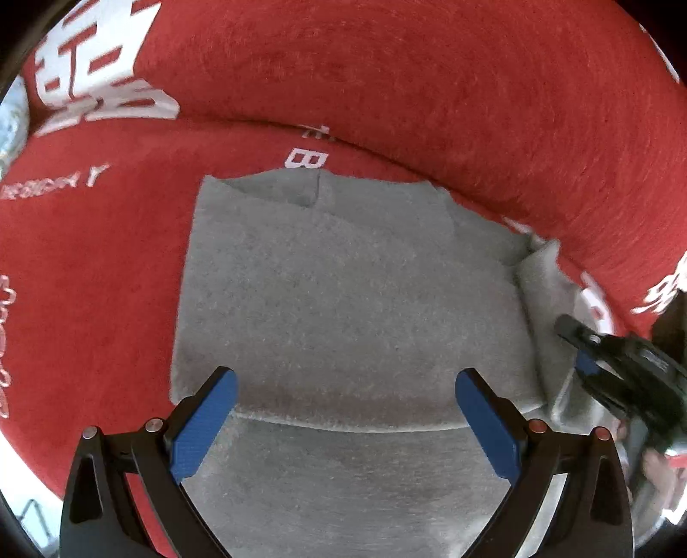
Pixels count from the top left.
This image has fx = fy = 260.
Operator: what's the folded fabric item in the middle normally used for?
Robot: Wearing, it looks like a garment
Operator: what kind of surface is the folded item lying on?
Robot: Soft fabric with white lettering
Operator: Between the spot at <376, 408> and the spot at <287, 93>, how far is it? Give it in cm. Tell me briefly.
Robot: Approximately 25.2 centimeters.
Operator: How far is the spot near <344, 301> away from the spot near <430, 86>? Give it in cm. Tell me briefly.
Robot: 17.3 centimeters or so.
Operator: Of the spot at <148, 404> and the spot at <272, 76>, which has the smaller depth? Tell me briefly.
Robot: The spot at <148, 404>, I think.
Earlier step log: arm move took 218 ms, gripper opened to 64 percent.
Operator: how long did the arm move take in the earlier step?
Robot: 218 ms
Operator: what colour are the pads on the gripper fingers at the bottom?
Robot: Blue
Operator: So how far away from us is the spot at <158, 222> in this picture? Give it in cm. Tell me briefly.
Robot: The depth is 16.9 centimeters.
